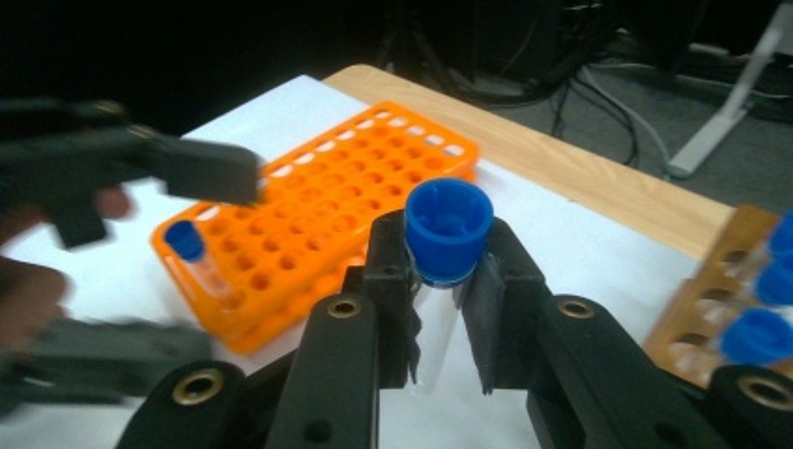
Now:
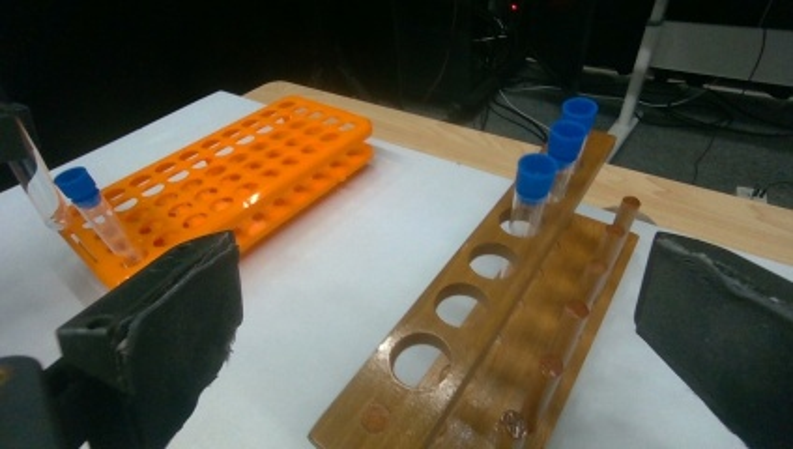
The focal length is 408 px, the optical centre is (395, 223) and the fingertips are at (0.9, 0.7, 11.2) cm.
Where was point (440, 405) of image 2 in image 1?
out of view
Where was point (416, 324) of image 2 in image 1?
out of view
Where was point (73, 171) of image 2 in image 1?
[181, 226]
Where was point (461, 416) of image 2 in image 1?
out of view
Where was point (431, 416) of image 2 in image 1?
out of view
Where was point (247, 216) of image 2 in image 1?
[349, 257]
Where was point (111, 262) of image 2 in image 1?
[206, 303]
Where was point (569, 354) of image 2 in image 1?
out of view
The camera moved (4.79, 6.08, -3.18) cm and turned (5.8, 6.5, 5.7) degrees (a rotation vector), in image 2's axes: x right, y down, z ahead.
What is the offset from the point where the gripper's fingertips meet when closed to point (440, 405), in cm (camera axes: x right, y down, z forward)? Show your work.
Same point in image 1: out of view, so can't triangulate
Depth by eye ≈ 13.9 cm
Right of the camera = (x - centre x) * depth / focal length = (440 - 395) * 13.9 / 408 = 1.5 cm
Down from the camera = (y - centre y) * depth / focal length = (405 - 223) * 13.9 / 408 = 6.2 cm
From the fingertips = (right, down, depth) - fingertips = (1.5, 6.2, 13.9) - (0.9, 0.7, 11.2) = (0.6, 5.5, 2.7) cm
If I closed now, would that point be between the fingertips? no
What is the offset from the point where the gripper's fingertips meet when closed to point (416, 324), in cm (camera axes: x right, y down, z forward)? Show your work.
Same point in image 1: out of view, so can't triangulate
Depth by eye ≈ 16.4 cm
Right of the camera = (x - centre x) * depth / focal length = (416 - 395) * 16.4 / 408 = 0.8 cm
Down from the camera = (y - centre y) * depth / focal length = (324 - 223) * 16.4 / 408 = 4.1 cm
From the fingertips = (right, down, depth) - fingertips = (0.8, 4.1, 16.4) - (0.9, 0.7, 11.2) = (-0.1, 3.4, 5.2) cm
If I closed now, would that point be between the fingertips? no
